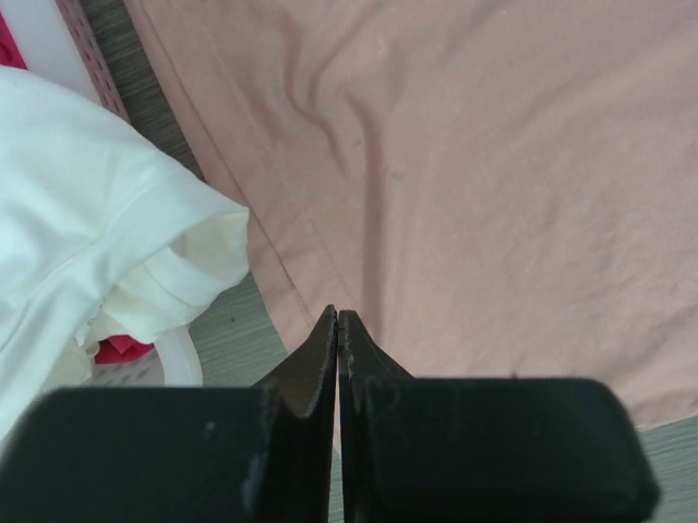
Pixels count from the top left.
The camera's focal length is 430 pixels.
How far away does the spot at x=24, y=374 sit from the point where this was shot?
12.5 cm
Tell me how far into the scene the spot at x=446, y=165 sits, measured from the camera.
23.2 cm
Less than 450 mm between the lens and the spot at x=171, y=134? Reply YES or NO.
YES
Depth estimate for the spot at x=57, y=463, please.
3.0 cm
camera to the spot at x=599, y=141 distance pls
22.4 cm
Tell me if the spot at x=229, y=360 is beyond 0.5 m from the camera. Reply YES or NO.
NO
